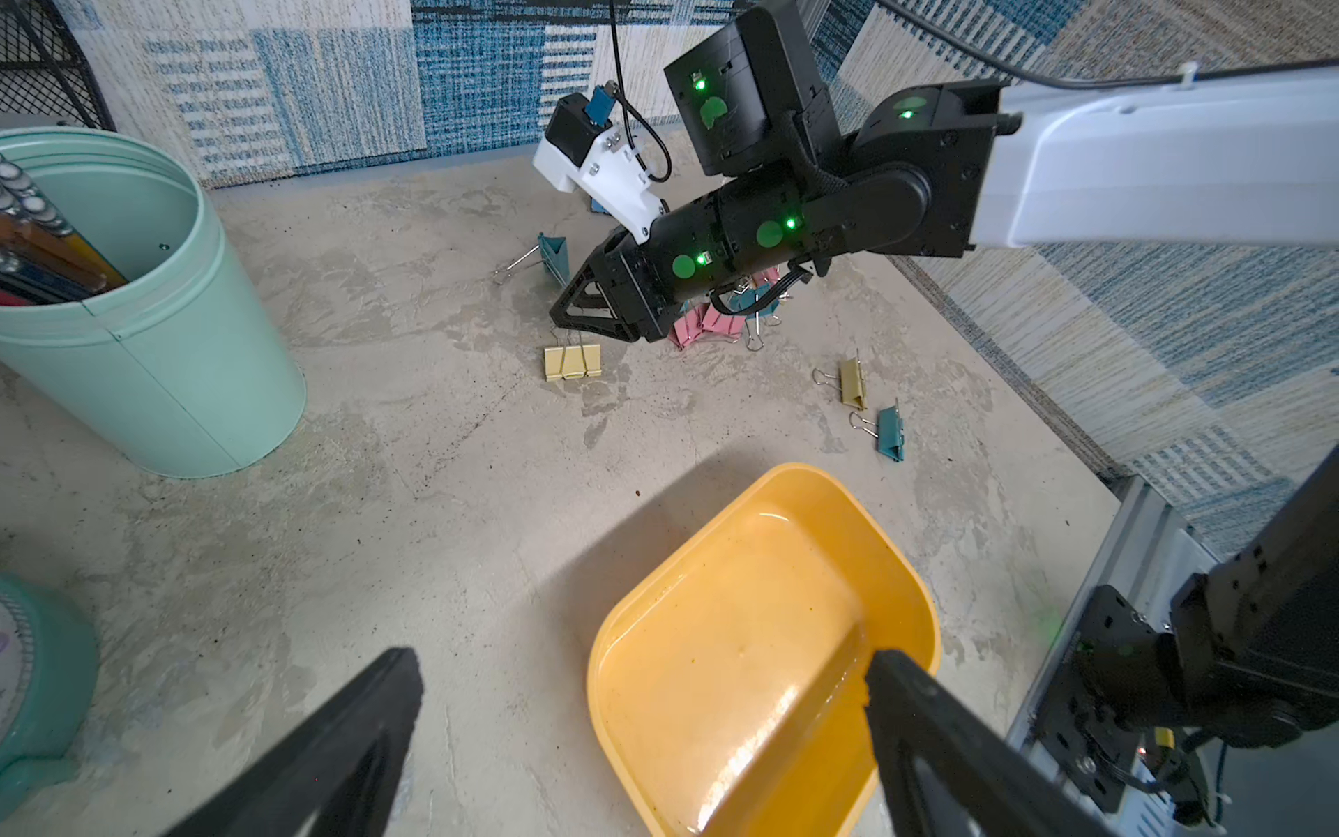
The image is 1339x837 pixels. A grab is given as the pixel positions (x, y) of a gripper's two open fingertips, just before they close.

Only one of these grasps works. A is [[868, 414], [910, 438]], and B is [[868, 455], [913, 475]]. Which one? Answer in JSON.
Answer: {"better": "A", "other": "misses"}

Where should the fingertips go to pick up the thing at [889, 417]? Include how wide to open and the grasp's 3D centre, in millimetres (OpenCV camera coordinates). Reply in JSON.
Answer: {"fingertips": [[865, 422], [914, 442]], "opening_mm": 60, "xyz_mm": [256, 27, 495]}

